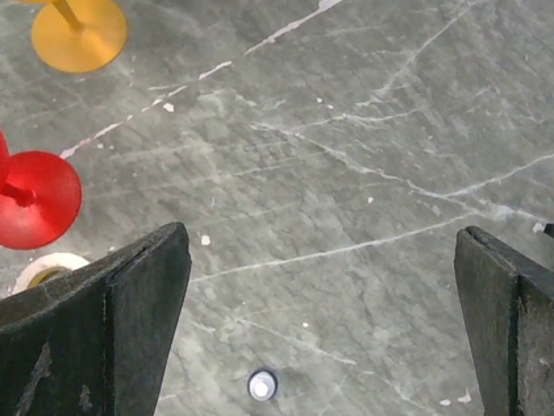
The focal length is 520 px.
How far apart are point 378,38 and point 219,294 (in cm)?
25.0

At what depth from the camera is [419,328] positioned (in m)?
0.39

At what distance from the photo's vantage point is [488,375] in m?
0.12

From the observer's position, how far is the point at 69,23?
1.379ft

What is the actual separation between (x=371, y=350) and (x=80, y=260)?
222 mm

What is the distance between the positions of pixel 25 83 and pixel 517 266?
0.42 m

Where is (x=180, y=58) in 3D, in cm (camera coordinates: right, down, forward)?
(-7.9, -12.4, 43.3)

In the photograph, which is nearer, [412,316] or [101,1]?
[412,316]

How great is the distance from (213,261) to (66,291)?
305 mm

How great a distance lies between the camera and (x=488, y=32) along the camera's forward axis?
1.434 feet

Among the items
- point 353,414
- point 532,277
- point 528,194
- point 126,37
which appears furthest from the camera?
point 126,37

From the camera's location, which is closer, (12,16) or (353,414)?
(353,414)

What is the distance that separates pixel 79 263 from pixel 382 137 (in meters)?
0.25

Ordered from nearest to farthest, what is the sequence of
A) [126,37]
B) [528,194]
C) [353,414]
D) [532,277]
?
[532,277] → [353,414] → [528,194] → [126,37]

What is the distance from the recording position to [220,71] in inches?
16.95

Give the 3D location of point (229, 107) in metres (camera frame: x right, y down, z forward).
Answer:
(-0.038, -0.082, 0.424)

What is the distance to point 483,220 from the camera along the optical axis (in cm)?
40.4

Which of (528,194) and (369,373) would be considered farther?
(528,194)

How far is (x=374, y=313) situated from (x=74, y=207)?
239 mm

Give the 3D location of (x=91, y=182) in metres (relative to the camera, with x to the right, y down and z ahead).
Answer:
(-0.140, -0.020, 0.413)

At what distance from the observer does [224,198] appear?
41.0 cm

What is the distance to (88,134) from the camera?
42.1 cm

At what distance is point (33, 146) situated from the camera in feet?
1.37
